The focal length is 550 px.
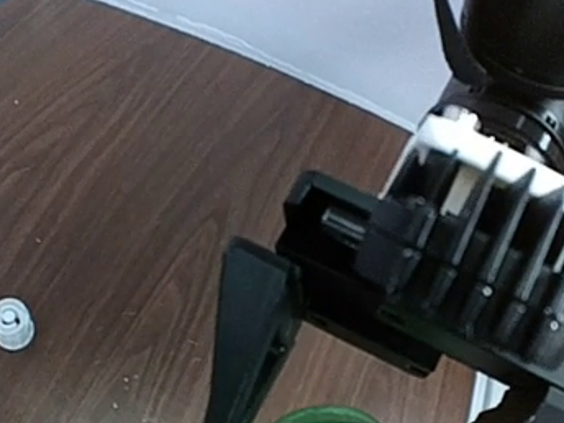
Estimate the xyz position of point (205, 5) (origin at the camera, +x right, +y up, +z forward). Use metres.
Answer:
(-0.103, 0.277, 0.706)

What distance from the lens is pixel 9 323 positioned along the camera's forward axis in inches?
14.67

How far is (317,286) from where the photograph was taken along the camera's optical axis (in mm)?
166

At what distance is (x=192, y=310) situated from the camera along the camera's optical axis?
442 millimetres

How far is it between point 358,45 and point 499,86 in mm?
527

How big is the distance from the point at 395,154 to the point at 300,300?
0.490 m

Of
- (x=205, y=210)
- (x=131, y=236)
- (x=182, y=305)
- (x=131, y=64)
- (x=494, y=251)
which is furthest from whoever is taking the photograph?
(x=131, y=64)

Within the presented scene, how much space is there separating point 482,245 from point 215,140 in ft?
1.698

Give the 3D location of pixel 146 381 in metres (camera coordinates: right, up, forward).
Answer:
(-0.104, -0.126, 0.395)

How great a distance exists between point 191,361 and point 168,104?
11.68 inches

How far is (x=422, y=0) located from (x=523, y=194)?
59.5 cm

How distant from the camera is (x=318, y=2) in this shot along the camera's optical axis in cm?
65.1

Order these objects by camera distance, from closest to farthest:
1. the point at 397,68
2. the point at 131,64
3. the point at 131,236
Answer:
the point at 131,236, the point at 131,64, the point at 397,68

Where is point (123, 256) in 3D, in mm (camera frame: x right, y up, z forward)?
(-135, -36, 458)

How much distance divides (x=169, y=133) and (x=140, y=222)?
4.69 inches

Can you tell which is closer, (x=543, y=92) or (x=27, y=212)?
(x=543, y=92)

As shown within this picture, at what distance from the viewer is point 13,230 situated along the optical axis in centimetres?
44.7

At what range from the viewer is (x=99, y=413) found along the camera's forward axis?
1.213ft

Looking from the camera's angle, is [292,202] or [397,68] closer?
[292,202]

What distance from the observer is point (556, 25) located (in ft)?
0.428

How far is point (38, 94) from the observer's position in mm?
556

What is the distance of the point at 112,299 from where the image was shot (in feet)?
1.412
